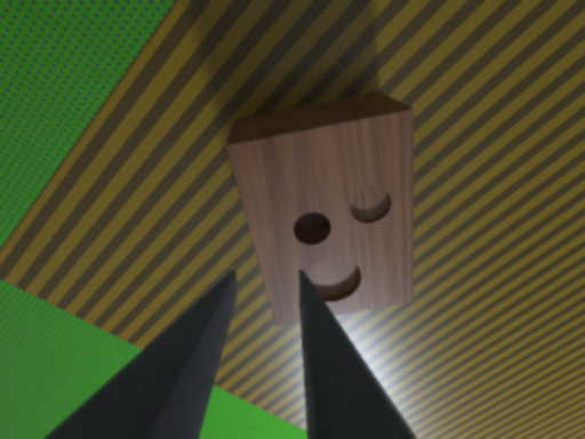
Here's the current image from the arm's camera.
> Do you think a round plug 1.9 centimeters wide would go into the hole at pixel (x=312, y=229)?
yes
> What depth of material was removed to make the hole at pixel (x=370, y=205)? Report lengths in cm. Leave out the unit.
0.5
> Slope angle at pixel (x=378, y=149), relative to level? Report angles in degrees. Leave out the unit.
0
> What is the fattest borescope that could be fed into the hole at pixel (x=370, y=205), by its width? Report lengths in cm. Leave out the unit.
2.8
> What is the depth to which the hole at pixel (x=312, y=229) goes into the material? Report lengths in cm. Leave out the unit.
2.1
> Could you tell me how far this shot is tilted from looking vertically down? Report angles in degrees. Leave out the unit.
29
